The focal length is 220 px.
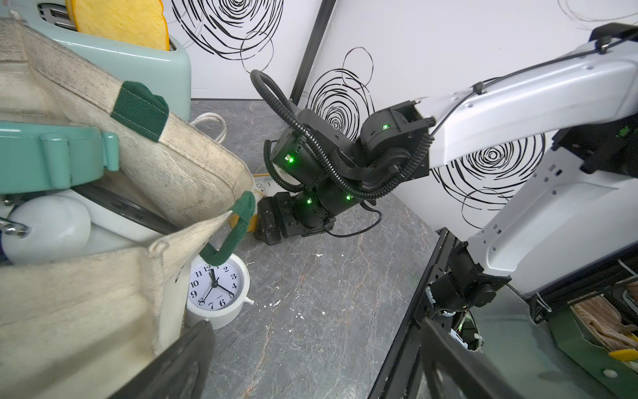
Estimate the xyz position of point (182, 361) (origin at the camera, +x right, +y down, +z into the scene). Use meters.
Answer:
(-0.044, 0.049, 0.073)

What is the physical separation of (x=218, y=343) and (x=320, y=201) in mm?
208

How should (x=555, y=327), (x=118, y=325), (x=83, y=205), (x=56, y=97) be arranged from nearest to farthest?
(x=118, y=325) → (x=83, y=205) → (x=56, y=97) → (x=555, y=327)

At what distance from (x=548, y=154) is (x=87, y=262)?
0.453 metres

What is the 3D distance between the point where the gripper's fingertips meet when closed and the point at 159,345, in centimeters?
11.0

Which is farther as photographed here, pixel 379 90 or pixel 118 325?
pixel 379 90

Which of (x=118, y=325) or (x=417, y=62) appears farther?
(x=417, y=62)

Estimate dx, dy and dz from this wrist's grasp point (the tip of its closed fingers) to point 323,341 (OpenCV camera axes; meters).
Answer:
(0.010, 0.145, 0.236)

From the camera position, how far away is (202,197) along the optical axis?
0.249 meters

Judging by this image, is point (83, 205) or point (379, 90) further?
point (379, 90)

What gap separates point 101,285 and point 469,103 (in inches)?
11.85

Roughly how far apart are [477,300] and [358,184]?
1.107 ft

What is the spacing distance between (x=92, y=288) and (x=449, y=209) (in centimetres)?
79.9

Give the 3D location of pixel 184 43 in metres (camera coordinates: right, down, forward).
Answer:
(-0.325, -0.363, 0.547)

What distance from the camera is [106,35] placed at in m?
0.318

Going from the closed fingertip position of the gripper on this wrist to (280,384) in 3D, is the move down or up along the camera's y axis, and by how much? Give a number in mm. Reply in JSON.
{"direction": "down", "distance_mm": 162}

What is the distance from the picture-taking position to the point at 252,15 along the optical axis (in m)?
0.616

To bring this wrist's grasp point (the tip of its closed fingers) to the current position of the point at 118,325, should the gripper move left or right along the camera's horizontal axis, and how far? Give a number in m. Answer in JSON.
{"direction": "left", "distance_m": 0.098}

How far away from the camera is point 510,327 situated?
53.8 centimetres

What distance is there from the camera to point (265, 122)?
0.687m

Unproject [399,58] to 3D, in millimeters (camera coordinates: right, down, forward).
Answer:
(250, -404, 670)

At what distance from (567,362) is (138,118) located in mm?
949

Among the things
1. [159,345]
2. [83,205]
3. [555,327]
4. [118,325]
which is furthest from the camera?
[555,327]

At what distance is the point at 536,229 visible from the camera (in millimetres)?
311

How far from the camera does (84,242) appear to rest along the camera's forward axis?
0.160 meters

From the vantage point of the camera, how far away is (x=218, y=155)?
223 millimetres

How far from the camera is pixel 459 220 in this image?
2.286ft
